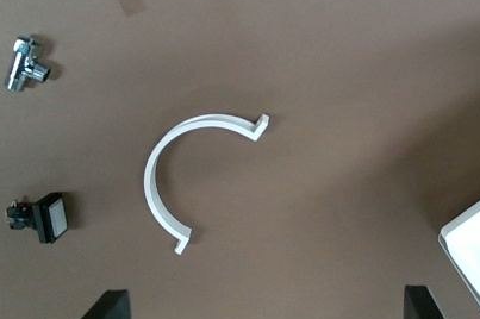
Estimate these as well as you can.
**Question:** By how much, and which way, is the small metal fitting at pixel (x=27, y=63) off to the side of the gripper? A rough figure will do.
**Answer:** Probably 28 centimetres to the left.

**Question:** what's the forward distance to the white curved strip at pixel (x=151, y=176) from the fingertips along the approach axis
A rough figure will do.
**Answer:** Estimated 36 centimetres.

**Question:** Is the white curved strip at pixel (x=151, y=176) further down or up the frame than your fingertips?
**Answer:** In the frame, the white curved strip at pixel (x=151, y=176) appears further up.

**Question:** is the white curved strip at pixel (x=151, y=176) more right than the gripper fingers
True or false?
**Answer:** false

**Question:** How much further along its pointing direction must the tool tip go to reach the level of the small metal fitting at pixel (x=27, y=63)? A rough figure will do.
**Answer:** Approximately 33 centimetres.

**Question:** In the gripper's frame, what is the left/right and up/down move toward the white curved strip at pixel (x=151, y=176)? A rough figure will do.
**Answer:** Go 16 centimetres to the left and 3 centimetres down.

